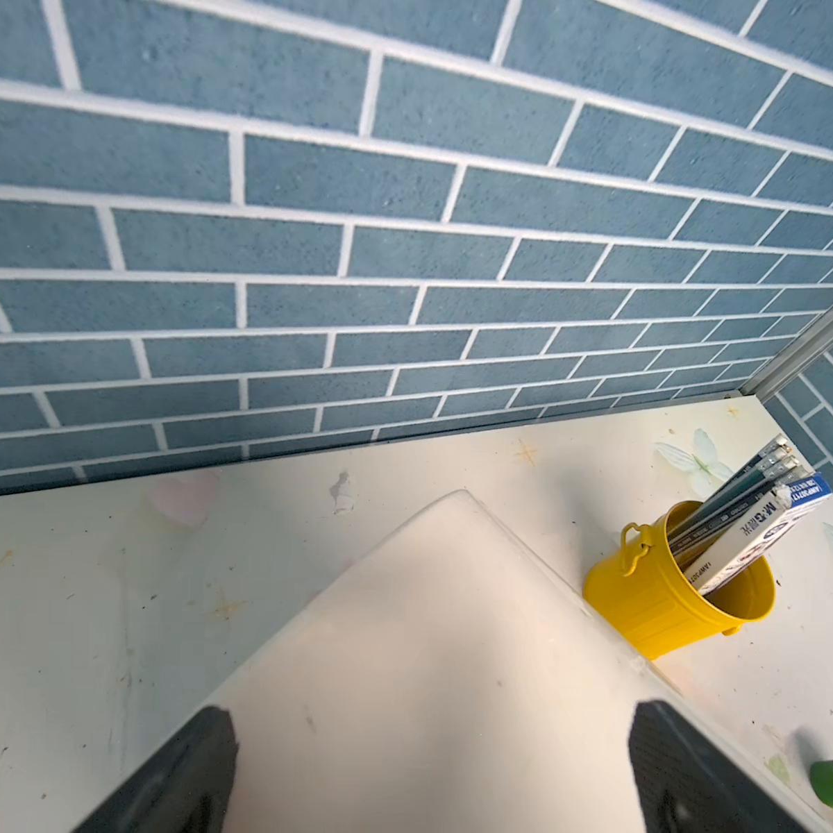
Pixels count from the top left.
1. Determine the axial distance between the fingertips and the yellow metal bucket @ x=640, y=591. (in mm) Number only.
222
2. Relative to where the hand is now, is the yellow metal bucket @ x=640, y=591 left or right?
right
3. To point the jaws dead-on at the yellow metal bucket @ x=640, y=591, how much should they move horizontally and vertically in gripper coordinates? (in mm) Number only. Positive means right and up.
[167, -179]
